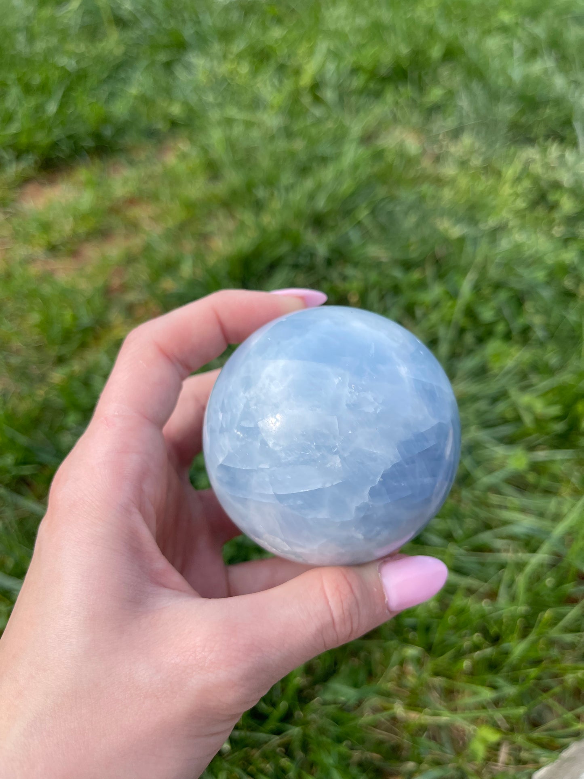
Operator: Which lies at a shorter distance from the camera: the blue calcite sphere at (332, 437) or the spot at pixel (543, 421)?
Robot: The blue calcite sphere at (332, 437).
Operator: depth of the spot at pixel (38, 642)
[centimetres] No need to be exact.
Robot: 21 cm.
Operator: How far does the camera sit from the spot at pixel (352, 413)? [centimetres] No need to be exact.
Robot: 21 cm.
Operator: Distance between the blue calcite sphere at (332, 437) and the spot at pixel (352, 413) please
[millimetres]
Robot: 8 mm.
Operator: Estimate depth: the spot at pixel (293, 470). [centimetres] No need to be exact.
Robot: 21 cm.
